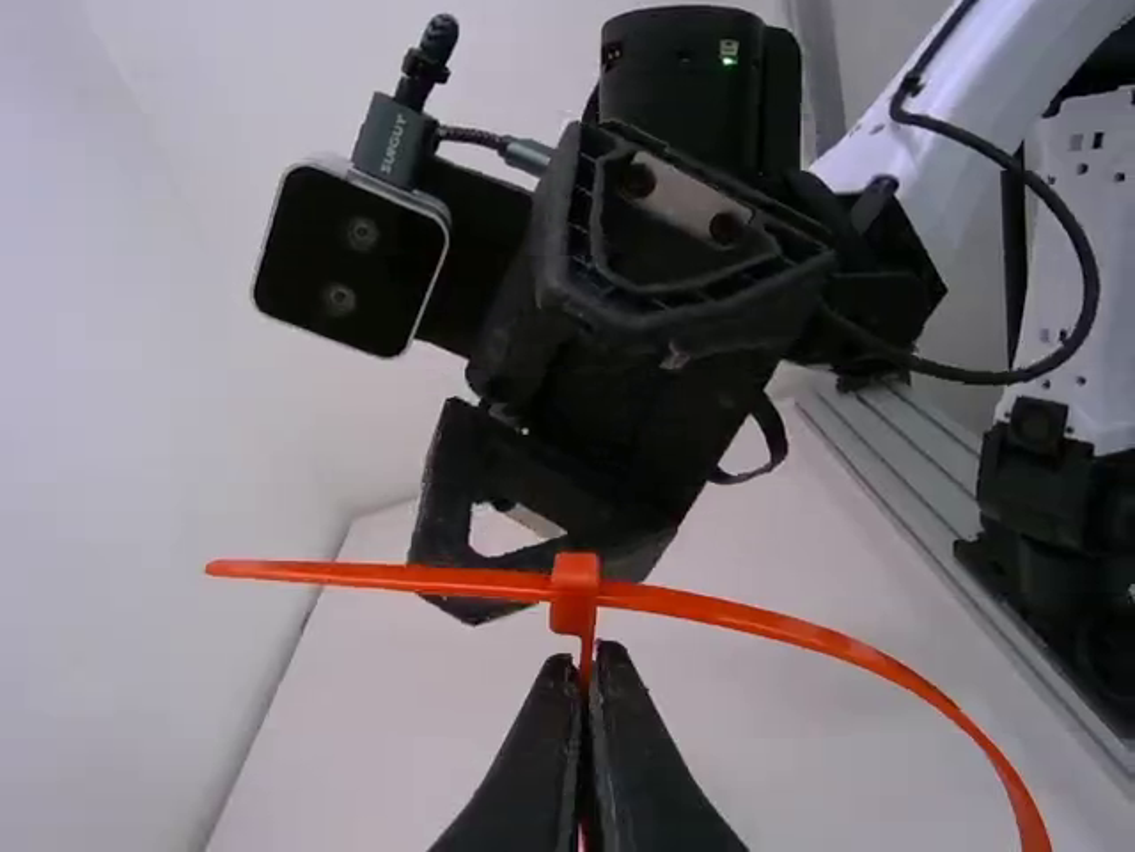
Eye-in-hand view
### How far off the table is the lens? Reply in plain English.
The camera is at 451 mm.

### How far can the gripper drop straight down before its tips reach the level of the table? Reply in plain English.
I'd estimate 382 mm.

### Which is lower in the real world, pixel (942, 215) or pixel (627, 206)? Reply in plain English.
Pixel (942, 215) is lower.

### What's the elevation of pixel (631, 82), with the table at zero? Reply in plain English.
Its height is 453 mm.

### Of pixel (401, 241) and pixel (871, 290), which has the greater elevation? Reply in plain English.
It's pixel (401, 241).

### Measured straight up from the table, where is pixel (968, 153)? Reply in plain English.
Its height is 389 mm.

